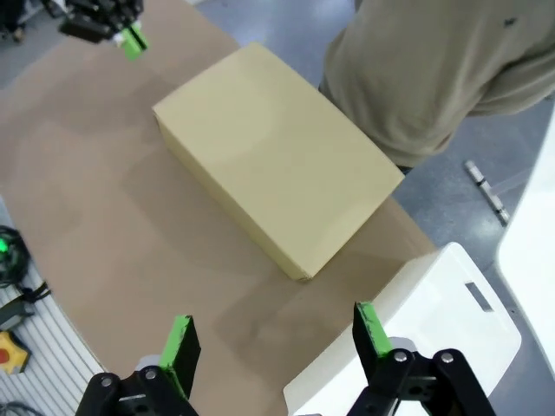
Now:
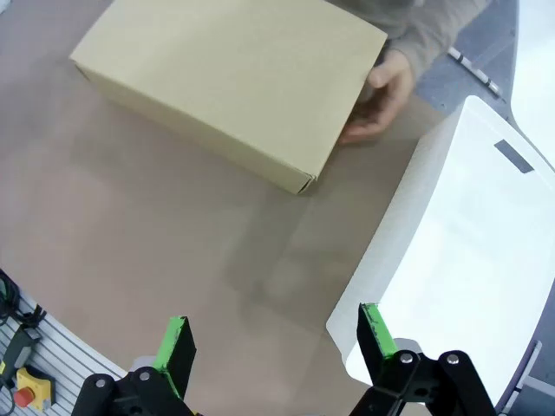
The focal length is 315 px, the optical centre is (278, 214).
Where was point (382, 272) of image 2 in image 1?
[339, 360]
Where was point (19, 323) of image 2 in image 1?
[18, 294]
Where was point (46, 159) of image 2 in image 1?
[99, 175]
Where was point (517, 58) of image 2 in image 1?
[520, 204]
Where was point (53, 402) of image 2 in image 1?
[21, 371]
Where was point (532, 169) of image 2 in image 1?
[493, 310]
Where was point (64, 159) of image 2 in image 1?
[115, 182]
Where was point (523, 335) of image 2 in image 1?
out of view
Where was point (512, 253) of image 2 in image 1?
hidden
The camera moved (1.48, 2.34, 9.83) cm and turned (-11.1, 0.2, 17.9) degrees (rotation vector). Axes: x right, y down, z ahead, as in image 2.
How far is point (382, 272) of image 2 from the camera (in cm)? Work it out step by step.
Same point in image 1: (339, 360)
Lens distortion: too large to triangulate
Estimated depth ≈ 31.9 cm
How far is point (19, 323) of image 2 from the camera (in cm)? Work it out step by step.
Same point in image 1: (18, 294)
Lens distortion: too large to triangulate
Estimated depth ≈ 48.3 cm
